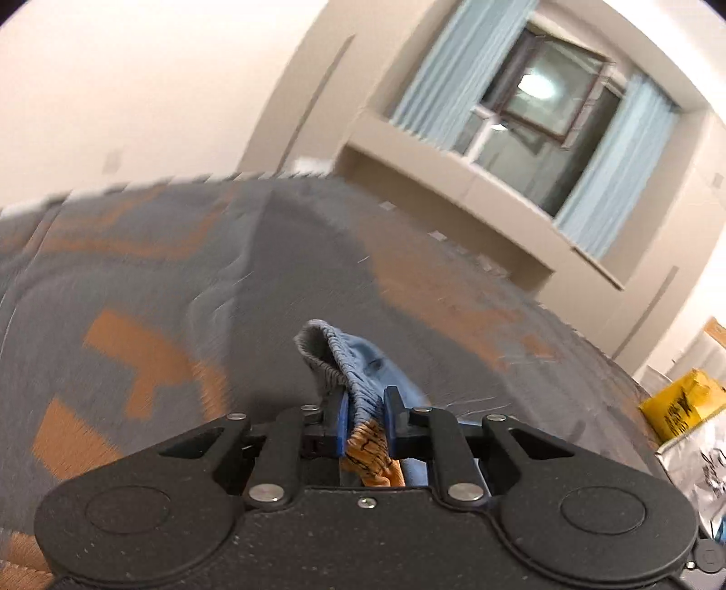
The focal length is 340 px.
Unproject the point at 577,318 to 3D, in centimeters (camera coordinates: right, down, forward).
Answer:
(126.1, 4.4, 176.5)

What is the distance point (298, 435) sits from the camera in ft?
0.278

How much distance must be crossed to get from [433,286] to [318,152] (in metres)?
1.379

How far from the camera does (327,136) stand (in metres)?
1.662

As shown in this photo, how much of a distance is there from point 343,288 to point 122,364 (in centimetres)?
30.9

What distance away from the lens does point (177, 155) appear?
1316 mm

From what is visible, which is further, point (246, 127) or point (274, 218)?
point (246, 127)

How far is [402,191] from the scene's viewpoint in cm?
200.5

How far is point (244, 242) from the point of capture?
409mm

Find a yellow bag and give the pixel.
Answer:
(680, 404)

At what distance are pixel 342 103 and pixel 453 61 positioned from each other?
0.882 meters

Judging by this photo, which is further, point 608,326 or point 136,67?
point 608,326

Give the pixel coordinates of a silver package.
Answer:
(699, 462)

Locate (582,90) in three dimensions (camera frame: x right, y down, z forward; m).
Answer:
(1.657, -1.711, 1.809)

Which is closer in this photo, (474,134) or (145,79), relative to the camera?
(145,79)

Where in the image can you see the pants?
[350,363]

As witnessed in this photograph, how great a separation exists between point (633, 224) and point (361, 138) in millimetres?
1906

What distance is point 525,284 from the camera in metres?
1.945

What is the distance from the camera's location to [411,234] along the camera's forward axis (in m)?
1.005

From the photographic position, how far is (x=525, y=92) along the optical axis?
195.1 cm
